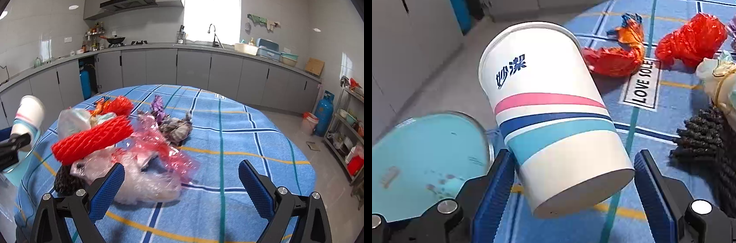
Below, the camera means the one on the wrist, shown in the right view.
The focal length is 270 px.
Q: To pick up the white paper cup seen at <549, 112>, how wide is it across in meters? Digits only.
A: 0.051
Q: Checking: how far is the white paper cup seen at <549, 112> from the light blue bin seen at <416, 177> in meters? Digits only.
A: 0.354
Q: Which is closer to the camera if you compare the white paper cup seen at <549, 112> and the light blue bin seen at <416, 177>?
A: white paper cup
